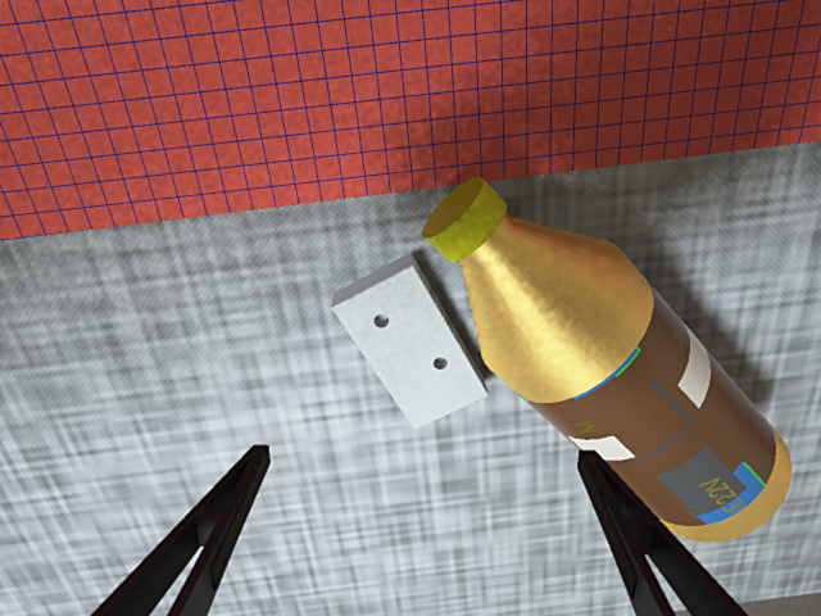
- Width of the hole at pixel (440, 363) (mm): 7 millimetres
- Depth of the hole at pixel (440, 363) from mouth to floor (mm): 8 millimetres
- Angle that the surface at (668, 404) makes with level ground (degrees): 16°
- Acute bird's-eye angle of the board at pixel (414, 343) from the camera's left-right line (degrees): 62°
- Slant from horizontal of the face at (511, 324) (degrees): 40°
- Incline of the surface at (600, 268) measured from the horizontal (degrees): 59°
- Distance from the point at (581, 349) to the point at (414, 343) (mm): 80 millimetres
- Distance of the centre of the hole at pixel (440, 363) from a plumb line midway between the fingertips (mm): 43 millimetres
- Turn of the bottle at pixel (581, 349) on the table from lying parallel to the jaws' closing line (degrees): 46°
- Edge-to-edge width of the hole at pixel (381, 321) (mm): 7 millimetres
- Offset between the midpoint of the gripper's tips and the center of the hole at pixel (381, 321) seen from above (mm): 19 millimetres
